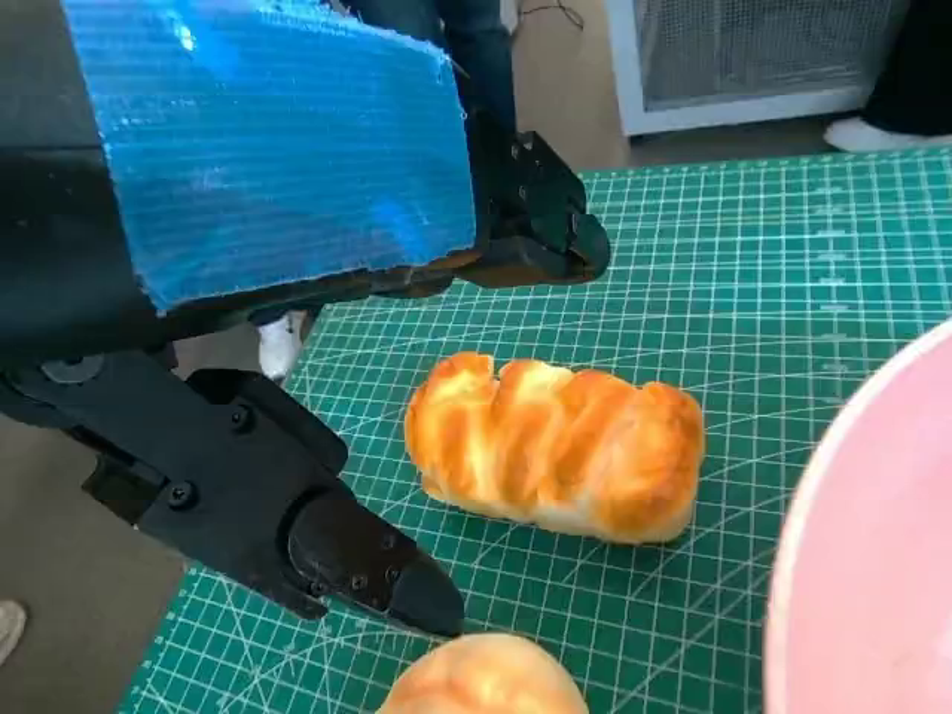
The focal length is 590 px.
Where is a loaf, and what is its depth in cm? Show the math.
Position in the image: (558, 448)
Edges: (405, 420), (699, 473)
Size in the image = sqrt((699 - 405)**2 + (473 - 420)**2) = 299 px
True size ~ 10.6 cm
Depth = focal length * true size / size in the image = 590 * 10.6 / 299 = 20.9 cm
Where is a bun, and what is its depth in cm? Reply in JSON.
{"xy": [484, 686], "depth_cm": 16.3}
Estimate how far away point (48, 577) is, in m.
1.27
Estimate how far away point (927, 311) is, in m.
0.23
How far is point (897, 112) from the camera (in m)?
1.05
